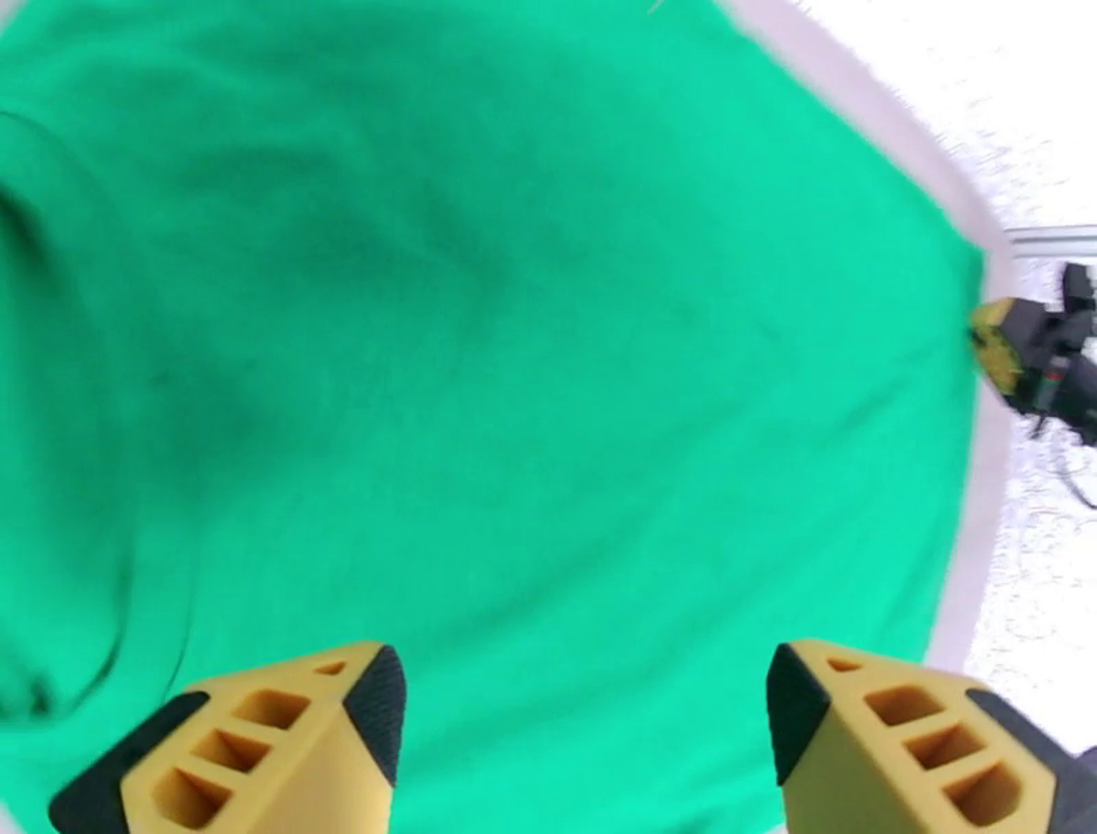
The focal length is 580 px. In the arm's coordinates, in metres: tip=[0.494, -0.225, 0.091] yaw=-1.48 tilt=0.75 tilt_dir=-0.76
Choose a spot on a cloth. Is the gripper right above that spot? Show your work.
Cloth: at (512, 343)
Going straight down, the gripper lands at: (424, 585)
Offset right in the image ≈ 0.026 m
Offset up in the image ≈ 0.065 m
Image right, in the arm's axes = (cos(yaw), sin(yaw)) = (cos(-1.48), sin(-1.48)) = (0.091, -0.996)
Image up, in the arm's axes = (-sin(yaw), cos(yaw)) = (0.996, 0.091)
Move = offset right × image right + offset up × image up = 0.026 × (0.091, -0.996) + 0.065 × (0.996, 0.091) = (0.067, -0.020) m
New position = tip + move = (0.494, -0.225) + (0.067, -0.020) = (0.561, -0.245) m
Length of the move = √(0.067² + (-0.020)²) = 0.070 m
Lined up (within 0.02 m)? 0.070 ≥ 0.02, so no
